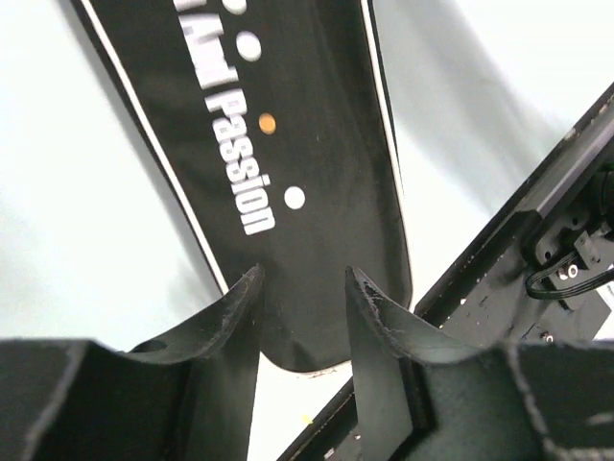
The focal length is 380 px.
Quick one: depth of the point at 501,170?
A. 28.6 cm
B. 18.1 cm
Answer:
A.
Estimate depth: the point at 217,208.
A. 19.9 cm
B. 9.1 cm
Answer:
A.
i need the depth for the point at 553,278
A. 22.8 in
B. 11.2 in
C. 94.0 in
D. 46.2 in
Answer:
B.
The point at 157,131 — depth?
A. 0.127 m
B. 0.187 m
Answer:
B.
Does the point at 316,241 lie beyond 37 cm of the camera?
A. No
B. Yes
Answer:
A.
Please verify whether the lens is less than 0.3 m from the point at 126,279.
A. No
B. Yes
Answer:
B.
